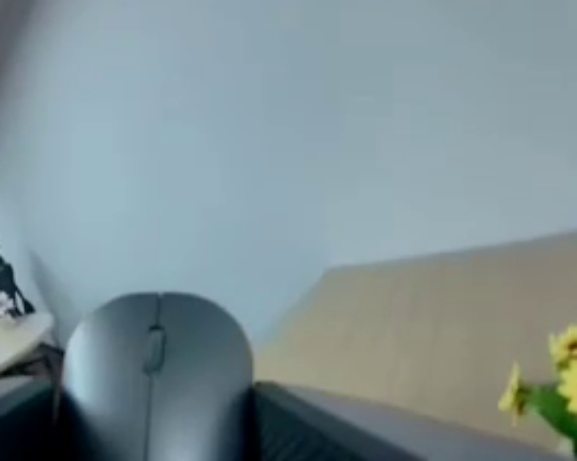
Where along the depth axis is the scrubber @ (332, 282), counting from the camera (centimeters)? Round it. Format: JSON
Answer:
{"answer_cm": null}
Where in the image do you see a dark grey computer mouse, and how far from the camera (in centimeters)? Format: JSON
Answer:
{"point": [154, 400], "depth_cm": 7}
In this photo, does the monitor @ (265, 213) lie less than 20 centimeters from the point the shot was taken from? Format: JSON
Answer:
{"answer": null}
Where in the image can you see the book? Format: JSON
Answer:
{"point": null}
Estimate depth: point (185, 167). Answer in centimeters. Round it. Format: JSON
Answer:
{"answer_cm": 110}
